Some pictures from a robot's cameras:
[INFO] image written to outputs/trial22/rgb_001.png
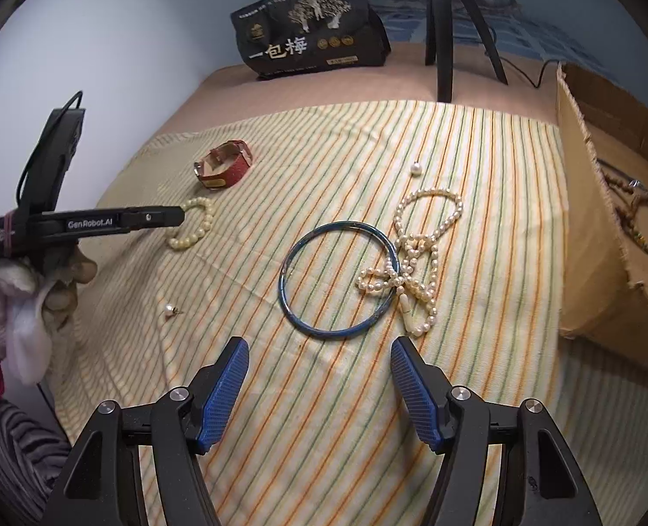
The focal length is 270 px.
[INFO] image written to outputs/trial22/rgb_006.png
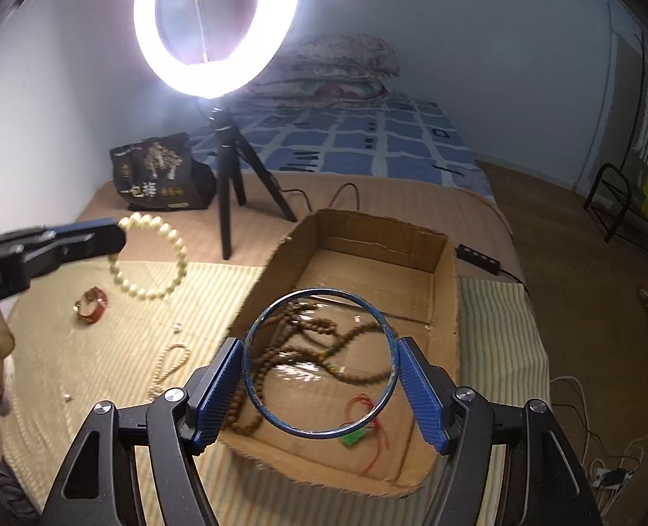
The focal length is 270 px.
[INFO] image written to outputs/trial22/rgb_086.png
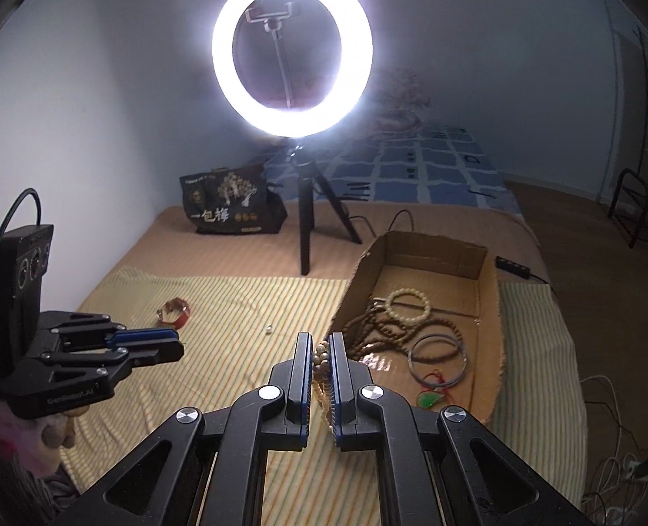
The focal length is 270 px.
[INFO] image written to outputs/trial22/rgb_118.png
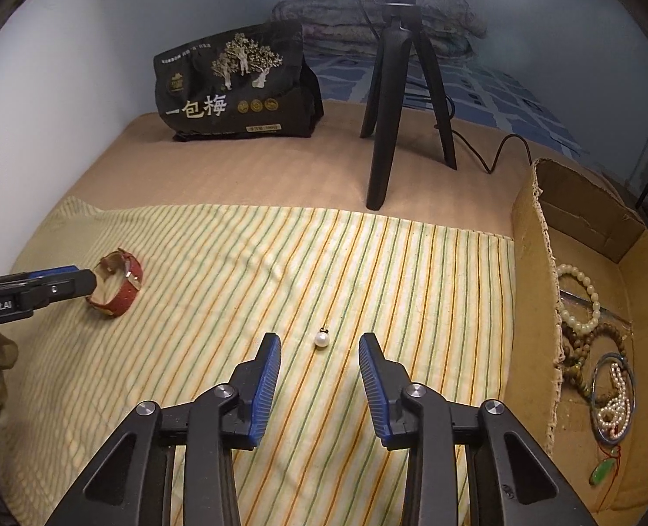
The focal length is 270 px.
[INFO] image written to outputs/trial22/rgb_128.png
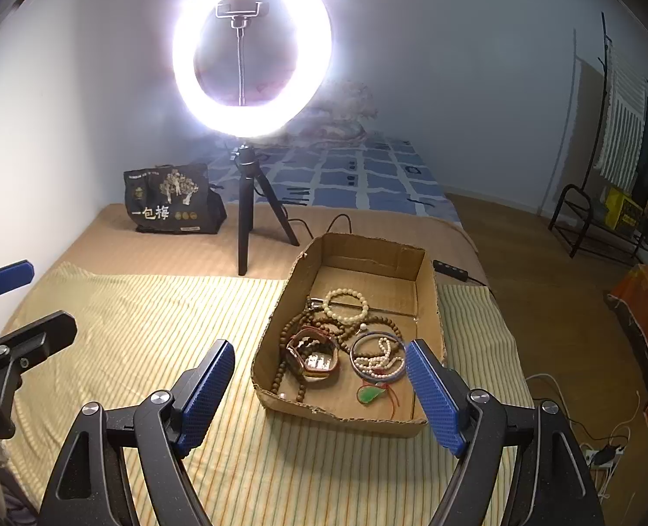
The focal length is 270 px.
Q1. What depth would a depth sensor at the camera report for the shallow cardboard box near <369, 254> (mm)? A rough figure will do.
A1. 406

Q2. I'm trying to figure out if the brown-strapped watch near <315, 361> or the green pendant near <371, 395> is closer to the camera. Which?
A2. green pendant

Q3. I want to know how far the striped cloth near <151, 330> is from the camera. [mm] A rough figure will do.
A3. 316

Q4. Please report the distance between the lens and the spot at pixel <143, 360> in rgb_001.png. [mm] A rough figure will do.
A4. 166

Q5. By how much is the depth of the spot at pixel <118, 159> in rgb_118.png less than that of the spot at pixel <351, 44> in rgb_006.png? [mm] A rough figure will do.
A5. 374

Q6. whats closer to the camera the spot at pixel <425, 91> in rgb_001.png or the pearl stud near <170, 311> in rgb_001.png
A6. pearl stud near <170, 311> in rgb_001.png

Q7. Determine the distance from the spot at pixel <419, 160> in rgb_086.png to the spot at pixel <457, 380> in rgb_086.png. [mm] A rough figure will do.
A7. 761

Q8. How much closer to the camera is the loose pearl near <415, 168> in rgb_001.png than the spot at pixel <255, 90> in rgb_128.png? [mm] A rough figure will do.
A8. 123

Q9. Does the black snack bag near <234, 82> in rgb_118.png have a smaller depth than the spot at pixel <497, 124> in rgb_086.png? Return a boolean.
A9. true

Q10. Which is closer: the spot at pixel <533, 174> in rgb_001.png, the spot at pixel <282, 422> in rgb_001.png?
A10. spot at pixel <282, 422> in rgb_001.png

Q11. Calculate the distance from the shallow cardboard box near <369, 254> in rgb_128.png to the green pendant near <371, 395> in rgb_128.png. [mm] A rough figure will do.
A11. 216

